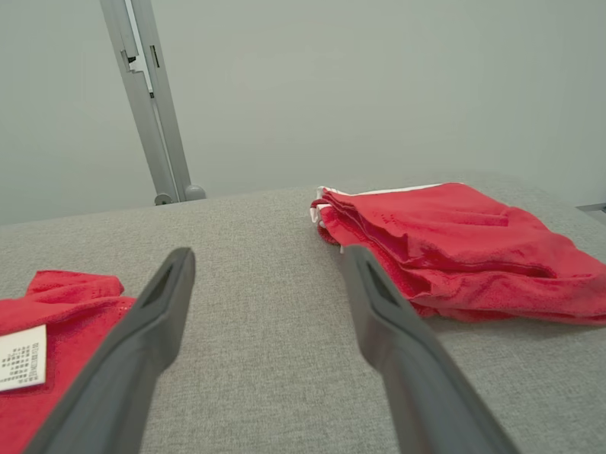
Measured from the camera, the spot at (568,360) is 22.0 centimeters away.
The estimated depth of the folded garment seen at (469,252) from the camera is 22.1 centimeters.
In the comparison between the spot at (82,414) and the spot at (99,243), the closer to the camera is the spot at (82,414).
